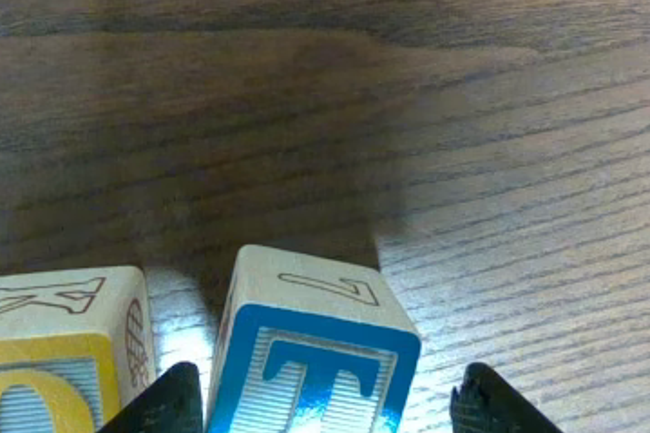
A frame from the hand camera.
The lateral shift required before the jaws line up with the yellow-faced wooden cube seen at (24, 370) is 4.3cm to the left.
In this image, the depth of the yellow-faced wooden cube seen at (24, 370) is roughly 8.6cm.
